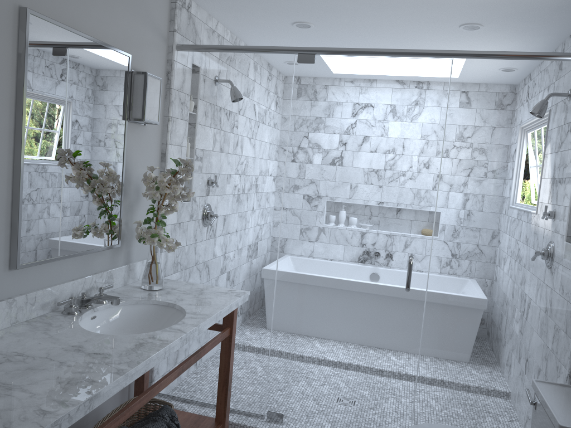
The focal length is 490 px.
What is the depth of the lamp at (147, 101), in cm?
261.5
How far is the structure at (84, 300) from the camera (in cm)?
222.7
